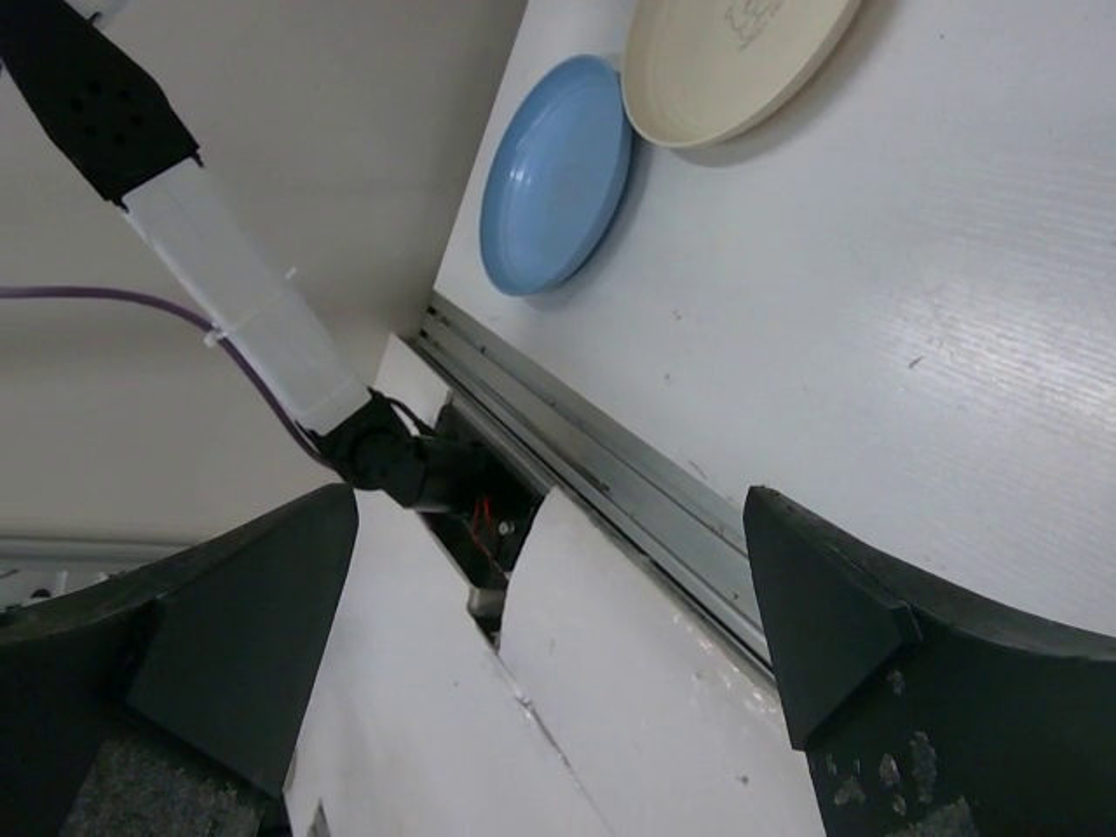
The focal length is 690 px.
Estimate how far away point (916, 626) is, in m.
0.08
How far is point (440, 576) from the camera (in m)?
0.64
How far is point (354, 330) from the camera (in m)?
0.80
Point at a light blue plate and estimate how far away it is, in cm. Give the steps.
Pixel: (564, 156)
Edge pixels: (518, 295), (597, 57)
Apparent size = sqrt((597 - 518)^2 + (295 - 57)^2) = 251 px
Physical size ≈ 19.7 cm
Distance = focal length * physical size / apparent size = 690 * 19.7 / 251 = 54.2 cm
